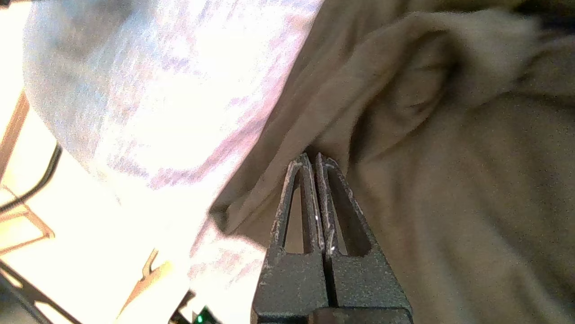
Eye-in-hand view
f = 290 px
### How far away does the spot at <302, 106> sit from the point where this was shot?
0.14 metres

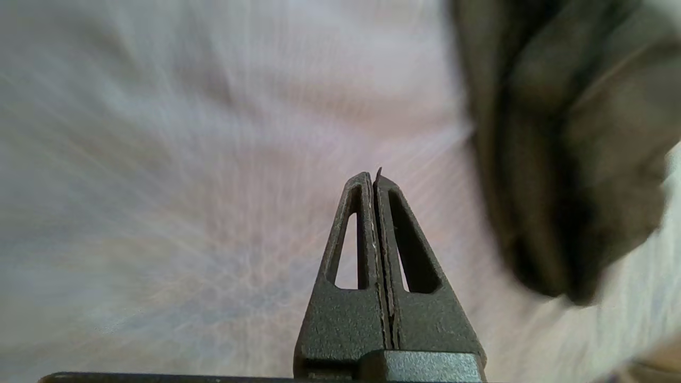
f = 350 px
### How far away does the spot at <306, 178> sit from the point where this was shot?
0.17 metres

